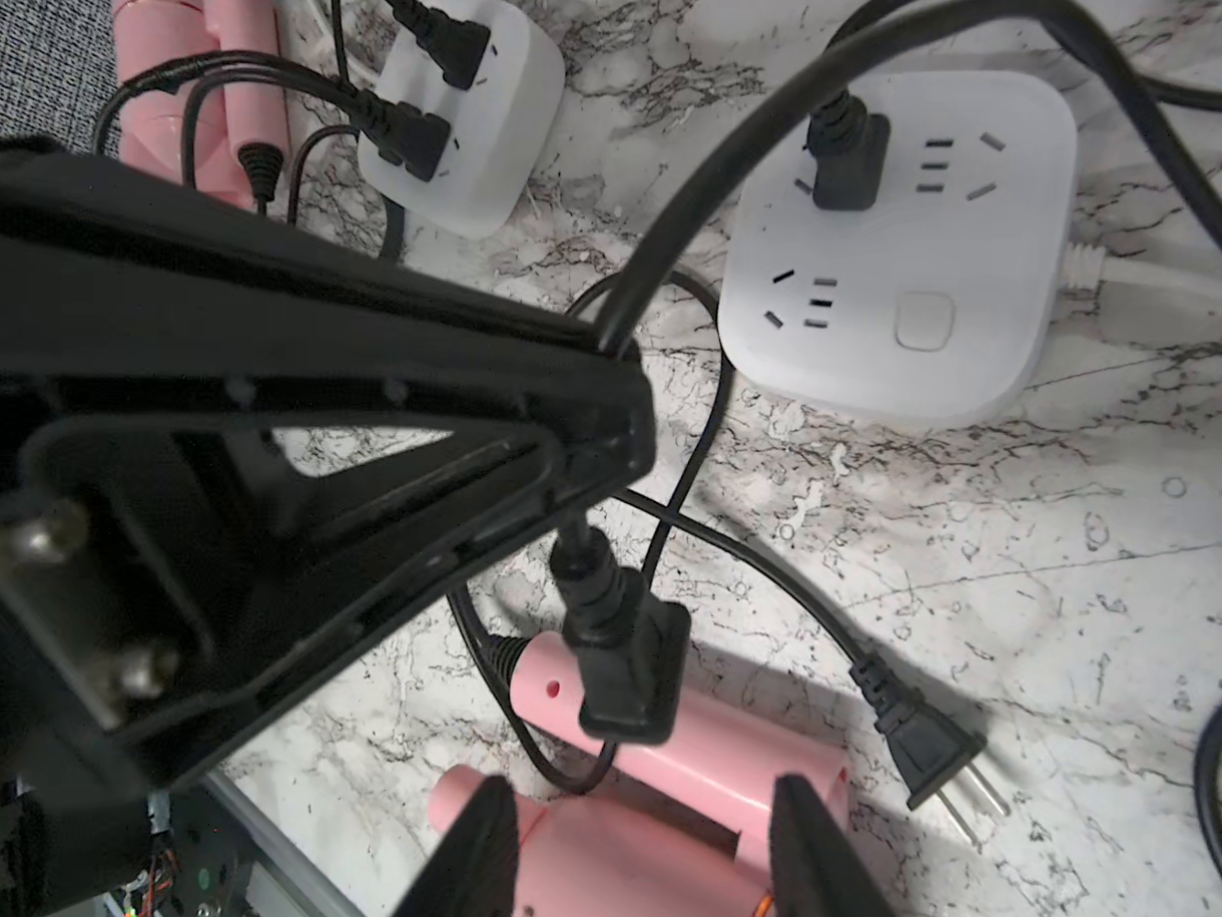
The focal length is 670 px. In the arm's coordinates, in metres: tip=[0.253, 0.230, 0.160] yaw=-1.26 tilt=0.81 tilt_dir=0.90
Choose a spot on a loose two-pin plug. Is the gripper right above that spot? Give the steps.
Loose two-pin plug: pixel (922, 751)
Spot straight below the gripper: (870, 684)
Gap right in the image: about 0.015 m
Gap up in the image: about -0.016 m
Image right, in the arm's axes = (cos(yaw), sin(yaw)) = (cos(-1.26), sin(-1.26)) = (0.306, -0.952)
Image up, in the arm's axes = (-sin(yaw), cos(yaw)) = (0.952, 0.306)
Move = gap right * image right + gap up * image up = 0.015 * (0.306, -0.952) + (-0.016) * (0.952, 0.306) = (-0.011, -0.019) m
New position = tip + move = (0.253, 0.230) + (-0.011, -0.019) = (0.242, 0.211) m
Length of the move = sqrt((-0.011)^2 + (-0.019)^2) = 0.022 m
Lined up (within 0.02 m)? 0.022 >= 0.02, so no
